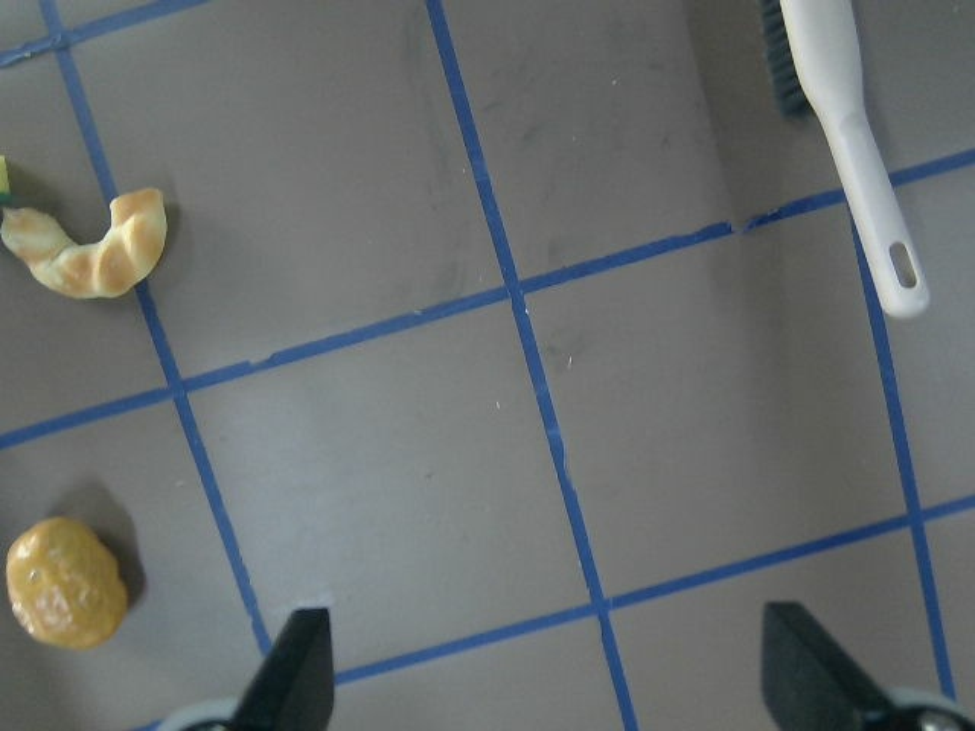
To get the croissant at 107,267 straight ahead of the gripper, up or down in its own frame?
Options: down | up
up
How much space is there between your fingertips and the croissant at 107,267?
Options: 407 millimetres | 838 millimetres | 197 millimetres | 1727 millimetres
407 millimetres
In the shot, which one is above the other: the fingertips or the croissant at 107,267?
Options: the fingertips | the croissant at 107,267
the croissant at 107,267
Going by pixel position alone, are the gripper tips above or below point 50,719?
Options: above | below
above
